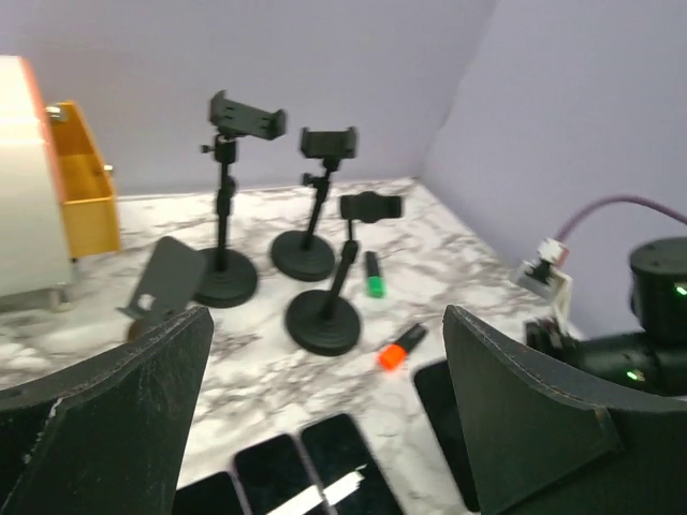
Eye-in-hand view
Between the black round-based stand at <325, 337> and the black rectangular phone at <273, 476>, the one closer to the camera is the black rectangular phone.
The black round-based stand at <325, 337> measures 10.6 cm across.
